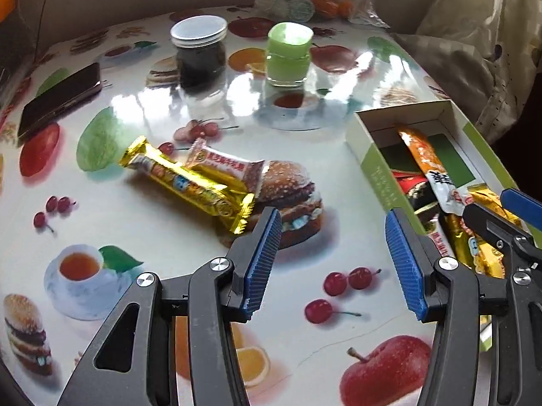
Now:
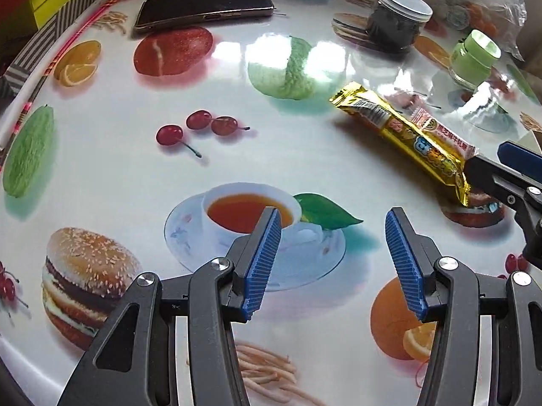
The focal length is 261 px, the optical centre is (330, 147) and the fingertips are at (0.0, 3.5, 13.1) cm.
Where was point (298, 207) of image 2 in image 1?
[101, 257]
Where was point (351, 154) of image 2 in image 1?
[138, 205]
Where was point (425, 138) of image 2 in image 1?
[184, 175]
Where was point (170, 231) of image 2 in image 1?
[46, 286]
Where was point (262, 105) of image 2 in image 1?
[83, 180]
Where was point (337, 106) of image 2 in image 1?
[124, 166]
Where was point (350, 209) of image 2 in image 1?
[134, 254]
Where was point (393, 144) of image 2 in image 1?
[165, 187]
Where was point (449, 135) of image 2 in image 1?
[221, 160]
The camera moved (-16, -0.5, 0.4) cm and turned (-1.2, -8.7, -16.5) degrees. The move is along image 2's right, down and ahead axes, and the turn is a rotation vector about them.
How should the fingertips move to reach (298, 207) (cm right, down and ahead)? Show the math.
In image 1: (101, 257)
Lens distortion: too large to triangulate
Depth by eye ~ 16.1 cm
Right of the camera = (x - centre x) * depth / focal length = (298 - 330) * 16.1 / 261 = -2.0 cm
Down from the camera = (y - centre y) * depth / focal length = (207 - 147) * 16.1 / 261 = 3.7 cm
From the fingertips = (right, down, depth) - fingertips = (-2.0, 3.7, 16.1) - (0.0, 3.5, 13.1) = (-2.0, 0.2, 3.0) cm
Between the fingers? no
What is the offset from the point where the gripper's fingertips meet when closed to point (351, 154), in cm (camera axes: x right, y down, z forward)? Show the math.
In image 1: (138, 205)
Lens distortion: too large to triangulate
Depth by eye ~ 19.4 cm
Right of the camera = (x - centre x) * depth / focal length = (351 - 330) * 19.4 / 261 = 1.6 cm
Down from the camera = (y - centre y) * depth / focal length = (154 - 147) * 19.4 / 261 = 0.5 cm
From the fingertips = (right, down, depth) - fingertips = (1.6, 0.5, 19.4) - (0.0, 3.5, 13.1) = (1.6, -3.0, 6.3) cm
Between the fingers? no
